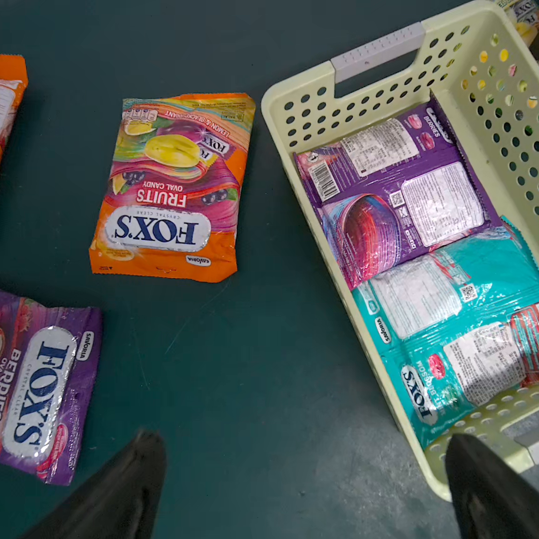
Q: how far are the fingertips from the purple candy bag at pixel (5, 367)? 29.4 centimetres
What left-right shift would put the TCP in line with the teal candy bag at pixel (469, 328)? 13.3 centimetres right
